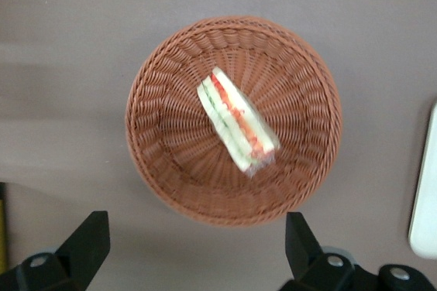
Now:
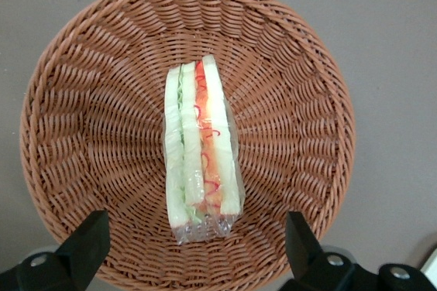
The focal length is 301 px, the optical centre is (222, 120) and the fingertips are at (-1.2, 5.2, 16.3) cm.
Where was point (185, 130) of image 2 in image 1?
[224, 118]
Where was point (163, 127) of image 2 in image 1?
[211, 122]
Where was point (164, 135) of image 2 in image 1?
[214, 125]
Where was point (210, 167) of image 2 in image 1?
[247, 131]
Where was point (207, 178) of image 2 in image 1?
[248, 138]
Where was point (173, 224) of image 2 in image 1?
[243, 170]
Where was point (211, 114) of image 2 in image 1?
[234, 103]
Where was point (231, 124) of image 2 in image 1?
[249, 103]
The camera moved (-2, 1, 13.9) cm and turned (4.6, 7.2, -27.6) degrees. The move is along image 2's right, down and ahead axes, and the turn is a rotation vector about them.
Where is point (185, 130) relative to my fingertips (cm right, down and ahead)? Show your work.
Same point in image 1: (224, 118)
Lens distortion: small
With the camera's turn undone = (224, 118) rotated by (-4.6, -7.2, 27.6) degrees = (182, 134)
Parallax in y = 134 - 130 = 4 px, too small to triangulate
Depth by eye: about 22.2 cm
Right of the camera = (x - centre x) * depth / focal length = (185 - 222) * 22.2 / 301 = -2.7 cm
Down from the camera = (y - centre y) * depth / focal length = (130 - 120) * 22.2 / 301 = 0.7 cm
Offset = (right, down, depth) - fingertips = (-2.7, 0.7, 22.2) - (-1.2, 5.2, 16.3) = (-1.5, -4.5, 5.9) cm
Would closing now pinch that exact spot? no
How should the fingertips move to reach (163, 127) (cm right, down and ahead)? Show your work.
Same point in image 1: (211, 122)
Lens distortion: small
With the camera's turn undone = (211, 122) rotated by (-4.6, -7.2, 27.6) degrees = (169, 131)
Parallax in x = 169 - 163 = 6 px, too small to triangulate
Depth by eye: about 24.2 cm
Right of the camera = (x - centre x) * depth / focal length = (163 - 222) * 24.2 / 301 = -4.7 cm
Down from the camera = (y - centre y) * depth / focal length = (127 - 120) * 24.2 / 301 = 0.6 cm
Offset = (right, down, depth) - fingertips = (-4.7, 0.6, 24.2) - (-1.2, 5.2, 16.3) = (-3.5, -4.6, 7.9) cm
Would closing now pinch that exact spot? no
